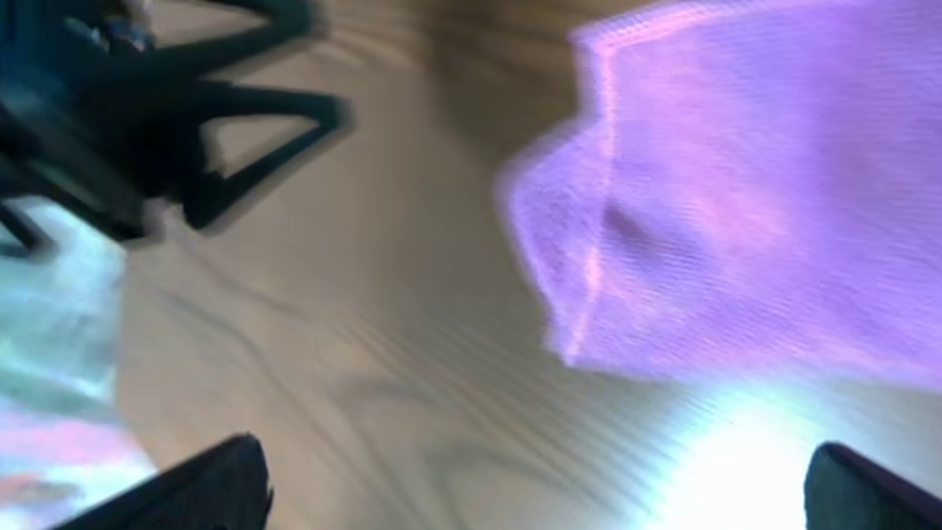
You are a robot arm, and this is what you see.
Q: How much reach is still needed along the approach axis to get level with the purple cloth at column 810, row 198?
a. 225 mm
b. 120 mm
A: b
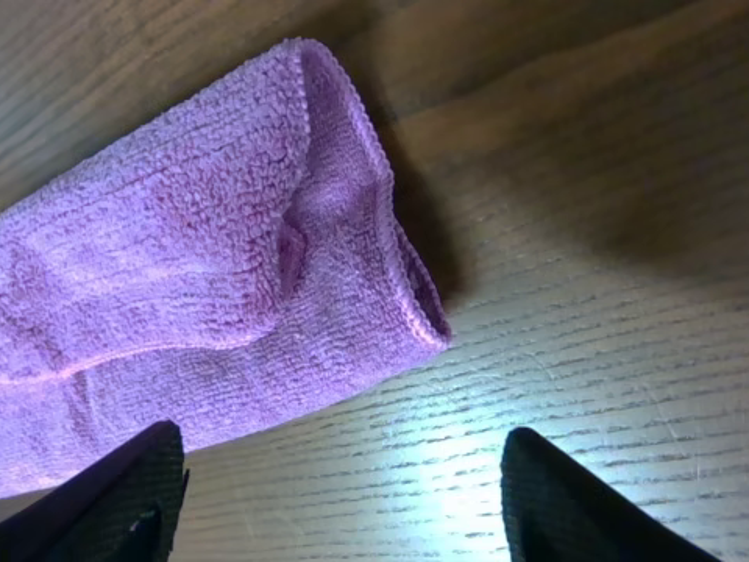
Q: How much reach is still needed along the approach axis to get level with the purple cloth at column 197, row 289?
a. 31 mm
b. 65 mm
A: b
